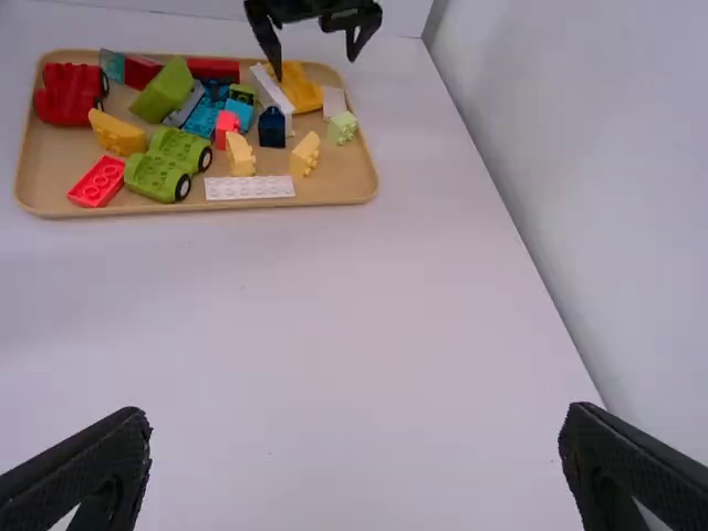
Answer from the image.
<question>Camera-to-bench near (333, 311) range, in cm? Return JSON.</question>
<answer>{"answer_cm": 43.2}</answer>
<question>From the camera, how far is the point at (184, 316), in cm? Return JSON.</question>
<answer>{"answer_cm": 39.4}</answer>
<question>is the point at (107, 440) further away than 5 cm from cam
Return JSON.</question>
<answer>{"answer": true}</answer>
